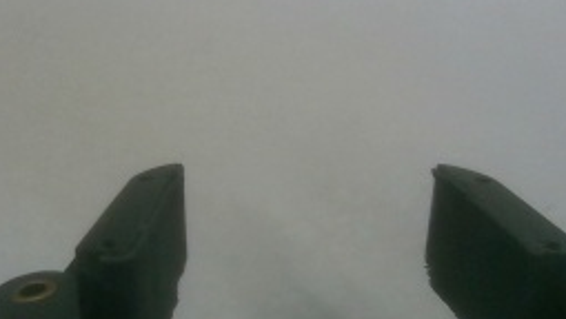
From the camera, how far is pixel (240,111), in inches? 7.8 inches.
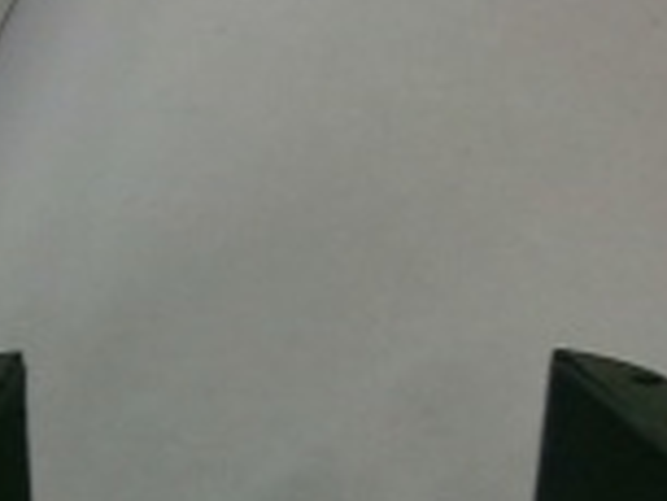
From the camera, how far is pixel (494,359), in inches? 5.9 inches.
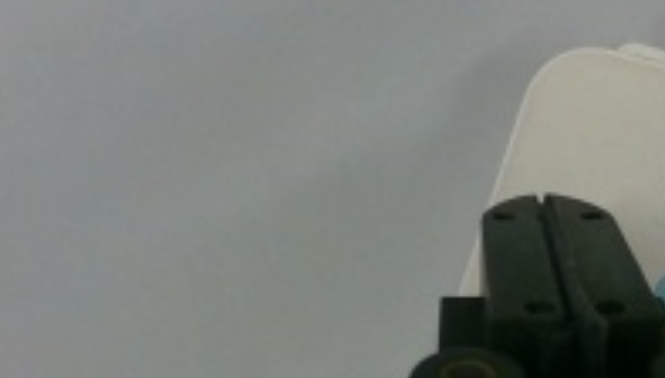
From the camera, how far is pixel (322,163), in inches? 6.7 inches.
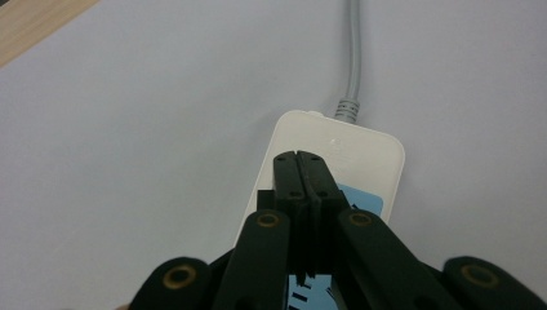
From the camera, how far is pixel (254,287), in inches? 2.0 inches.
